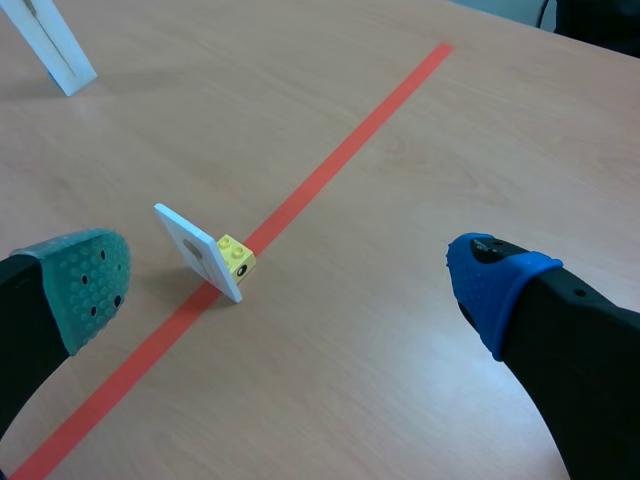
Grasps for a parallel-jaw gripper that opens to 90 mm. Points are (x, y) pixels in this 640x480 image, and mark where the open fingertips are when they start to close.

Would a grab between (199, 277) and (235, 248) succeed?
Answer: Yes

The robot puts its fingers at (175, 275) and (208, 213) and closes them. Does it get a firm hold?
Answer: Yes

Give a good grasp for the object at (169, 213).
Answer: [[182, 261], [211, 232]]

